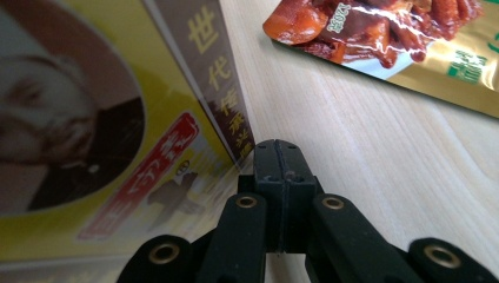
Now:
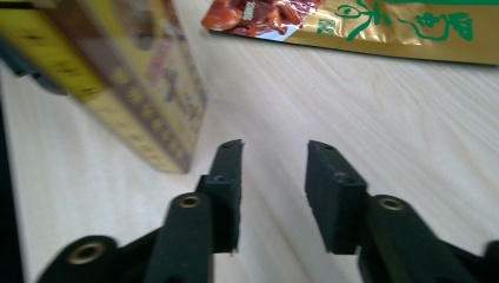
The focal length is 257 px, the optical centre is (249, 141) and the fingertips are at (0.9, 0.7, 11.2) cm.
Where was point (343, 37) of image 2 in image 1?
[494, 91]
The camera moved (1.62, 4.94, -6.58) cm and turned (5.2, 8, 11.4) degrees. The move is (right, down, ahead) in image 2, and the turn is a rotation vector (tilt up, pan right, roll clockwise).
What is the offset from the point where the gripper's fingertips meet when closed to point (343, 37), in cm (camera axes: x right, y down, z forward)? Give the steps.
In image 1: (494, 91)
Lens distortion: small
With the camera's turn undone = (494, 91) rotated by (-5.2, -8, -11.4) degrees = (419, 81)
Disparity in x = 419 − 343 = 76 px
Pixels from centre = 419 − 249 = 170 px
Depth = (focal length × move right − pixels from centre × move ahead) ÷ disparity = (257 × 1.62 − 170 × (-6.58)) ÷ 76 = (416.34 − (-1118.6)) ÷ 76 = 1534.94 ÷ 76 = 20.2 cm
Right of the camera = (x − centre x) × depth ÷ focal length = (343 − 249) × 20.2 ÷ 257 = 7.4 cm
Down from the camera = (y − centre y) × depth ÷ focal length = (37 − 141) × 20.2 ÷ 257 = -8.2 cm
From the fingertips = (right, down, depth) − fingertips = (7.4, -8.2, 20.2) − (0.9, 0.7, 11.2) = (6.5, -8.9, 9.0) cm
Is that point where the fingertips would close? no
